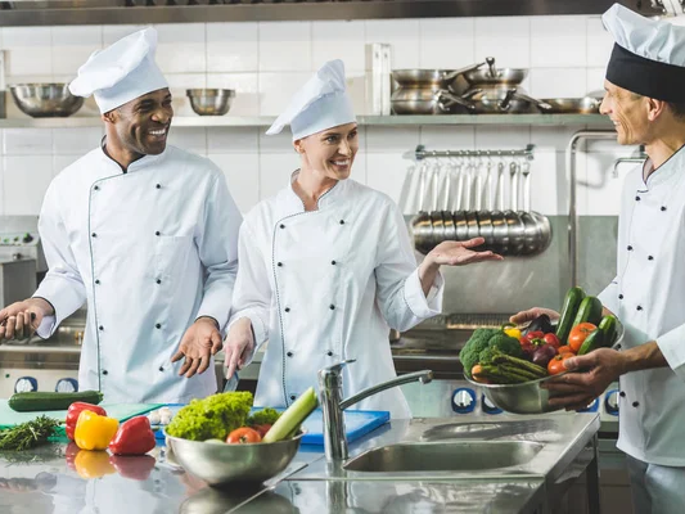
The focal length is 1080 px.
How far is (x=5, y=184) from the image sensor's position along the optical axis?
18.2ft

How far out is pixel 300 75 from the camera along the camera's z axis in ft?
17.4

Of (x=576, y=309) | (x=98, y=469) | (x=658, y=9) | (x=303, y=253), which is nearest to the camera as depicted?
(x=98, y=469)

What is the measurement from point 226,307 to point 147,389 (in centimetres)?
40

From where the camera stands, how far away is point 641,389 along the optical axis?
2.87 m

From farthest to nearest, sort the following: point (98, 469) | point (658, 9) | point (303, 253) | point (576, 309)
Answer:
point (658, 9) → point (303, 253) → point (576, 309) → point (98, 469)

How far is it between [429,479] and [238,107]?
3397 millimetres

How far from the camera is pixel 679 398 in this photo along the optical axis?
2788mm

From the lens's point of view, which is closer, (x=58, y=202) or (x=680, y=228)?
(x=680, y=228)

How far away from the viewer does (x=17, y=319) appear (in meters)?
3.39

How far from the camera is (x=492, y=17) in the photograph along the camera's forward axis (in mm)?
5115

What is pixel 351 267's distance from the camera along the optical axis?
342 centimetres

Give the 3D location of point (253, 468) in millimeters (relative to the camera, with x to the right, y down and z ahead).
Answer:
(-179, 426, 2186)

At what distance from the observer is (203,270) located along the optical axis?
3738 mm

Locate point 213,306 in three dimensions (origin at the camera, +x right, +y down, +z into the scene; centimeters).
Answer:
(-41, 16, 350)

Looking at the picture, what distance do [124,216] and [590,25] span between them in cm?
256

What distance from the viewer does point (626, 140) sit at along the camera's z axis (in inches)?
113

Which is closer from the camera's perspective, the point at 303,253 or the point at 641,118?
the point at 641,118

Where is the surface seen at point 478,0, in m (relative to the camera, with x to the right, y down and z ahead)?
(0.62, -1.16, 4.89)

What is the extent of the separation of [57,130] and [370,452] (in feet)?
11.3

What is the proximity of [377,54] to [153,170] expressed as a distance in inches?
70.3

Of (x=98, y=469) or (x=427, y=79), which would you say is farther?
(x=427, y=79)

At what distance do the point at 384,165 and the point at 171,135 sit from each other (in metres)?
1.08
